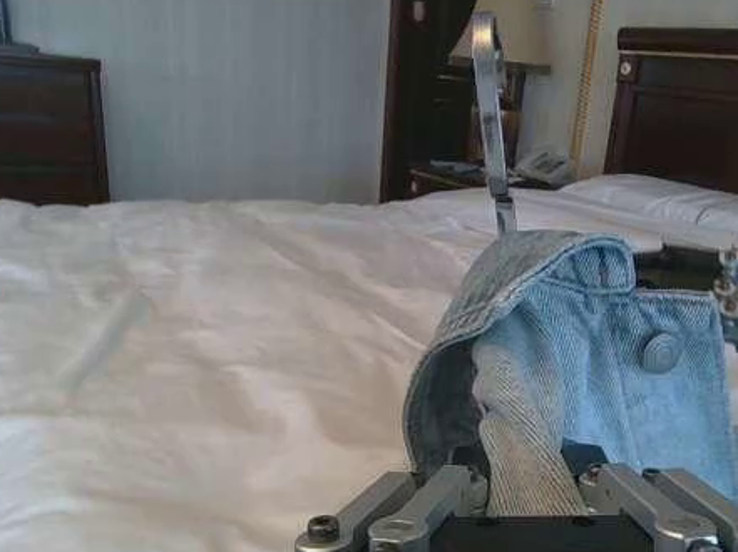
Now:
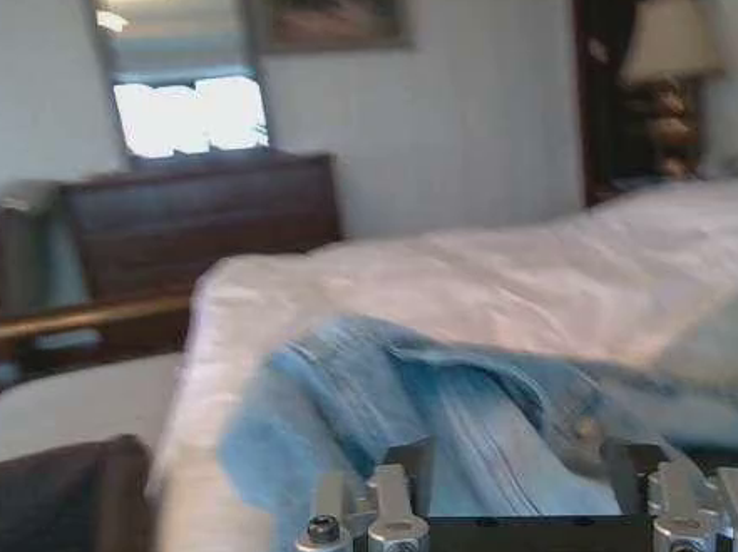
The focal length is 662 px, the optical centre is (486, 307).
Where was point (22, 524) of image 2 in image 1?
out of view
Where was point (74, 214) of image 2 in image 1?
out of view
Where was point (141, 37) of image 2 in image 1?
out of view
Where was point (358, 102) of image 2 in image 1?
[136, 5]
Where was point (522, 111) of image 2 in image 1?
[331, 57]
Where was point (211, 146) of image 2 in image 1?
out of view
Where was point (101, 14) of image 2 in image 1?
out of view
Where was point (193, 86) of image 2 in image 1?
out of view
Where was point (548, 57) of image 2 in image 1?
[365, 5]
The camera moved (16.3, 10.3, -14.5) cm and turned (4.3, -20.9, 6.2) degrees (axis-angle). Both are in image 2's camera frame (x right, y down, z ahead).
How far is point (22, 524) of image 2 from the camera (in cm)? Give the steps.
Same point in image 1: out of view, so can't triangulate
Estimated depth ≈ 48.5 cm
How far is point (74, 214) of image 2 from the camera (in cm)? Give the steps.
Same point in image 1: out of view, so can't triangulate
Estimated depth ≈ 272.4 cm
